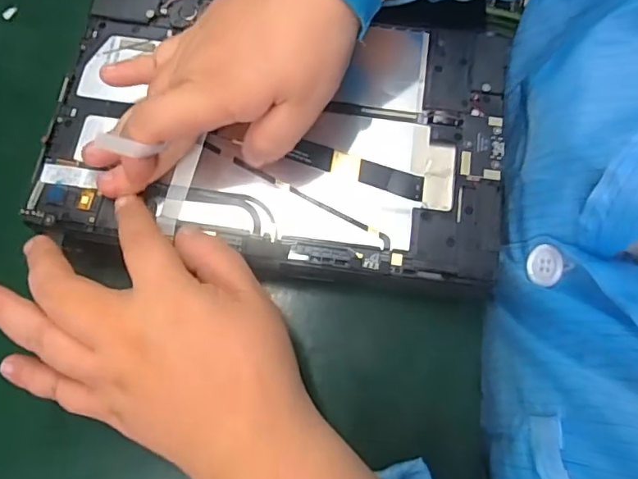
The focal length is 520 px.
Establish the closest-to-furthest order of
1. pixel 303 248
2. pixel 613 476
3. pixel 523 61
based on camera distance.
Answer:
pixel 613 476 → pixel 303 248 → pixel 523 61

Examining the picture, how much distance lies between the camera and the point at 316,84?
0.228 metres

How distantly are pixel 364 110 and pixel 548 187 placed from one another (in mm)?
102

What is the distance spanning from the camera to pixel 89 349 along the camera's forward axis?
0.215m

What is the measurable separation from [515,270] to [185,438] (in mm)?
172

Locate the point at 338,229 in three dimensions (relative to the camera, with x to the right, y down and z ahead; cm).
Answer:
(1.0, -0.5, 26.0)

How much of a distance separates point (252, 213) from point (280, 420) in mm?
102

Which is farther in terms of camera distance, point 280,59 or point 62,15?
point 62,15

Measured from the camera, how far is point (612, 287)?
19.2 centimetres

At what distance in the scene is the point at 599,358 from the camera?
7.96 inches

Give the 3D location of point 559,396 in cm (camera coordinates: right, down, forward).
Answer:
(9.4, 6.1, 20.5)

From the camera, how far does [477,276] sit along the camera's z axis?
0.252 metres

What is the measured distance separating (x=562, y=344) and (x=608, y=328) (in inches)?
1.20

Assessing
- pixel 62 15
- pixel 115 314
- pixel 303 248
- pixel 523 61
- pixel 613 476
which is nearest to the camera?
pixel 613 476

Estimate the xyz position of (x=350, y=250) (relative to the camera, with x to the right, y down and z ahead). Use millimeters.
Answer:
(16, 5, 256)

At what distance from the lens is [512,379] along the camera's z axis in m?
0.240

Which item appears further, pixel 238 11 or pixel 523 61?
pixel 523 61

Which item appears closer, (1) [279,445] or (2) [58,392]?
(1) [279,445]

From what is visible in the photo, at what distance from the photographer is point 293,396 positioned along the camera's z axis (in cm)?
21.8

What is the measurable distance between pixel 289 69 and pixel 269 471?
6.40 inches

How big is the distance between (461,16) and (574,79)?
12.6 cm

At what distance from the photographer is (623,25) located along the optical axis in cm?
21.2

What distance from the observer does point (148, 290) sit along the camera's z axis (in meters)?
0.214
